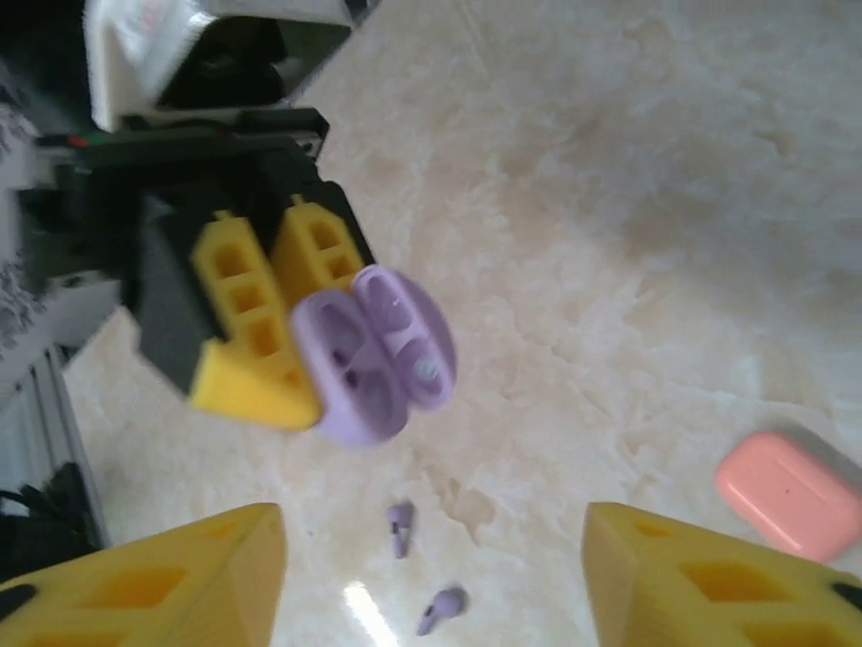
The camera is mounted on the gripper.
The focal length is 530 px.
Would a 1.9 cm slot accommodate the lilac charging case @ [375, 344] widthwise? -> no
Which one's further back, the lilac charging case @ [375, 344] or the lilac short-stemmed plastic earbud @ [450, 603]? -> the lilac short-stemmed plastic earbud
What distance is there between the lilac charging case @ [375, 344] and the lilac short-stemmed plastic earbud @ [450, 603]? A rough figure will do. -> 9 in
